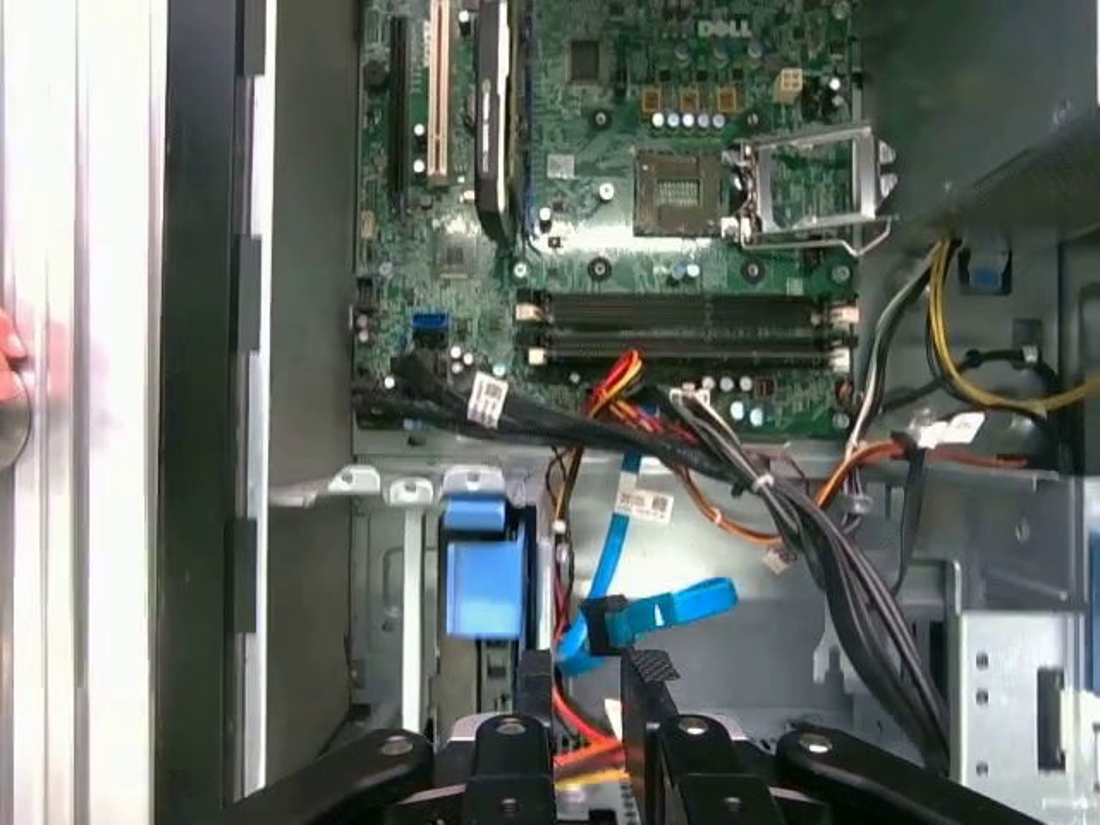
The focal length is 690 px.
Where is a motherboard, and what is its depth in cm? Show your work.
Position in the image: (559, 189)
Endpoints: (357, 215), (819, 220)
Apparent size = √((819 - 357)² + (220 - 215)²) = 462 px
Real size ≈ 22.2 cm
Depth = focal length · real size / apparent size = 690 · 22.2 / 462 = 33.2 cm
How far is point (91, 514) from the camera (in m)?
0.359
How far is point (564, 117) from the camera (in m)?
0.339
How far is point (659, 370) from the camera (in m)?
0.328
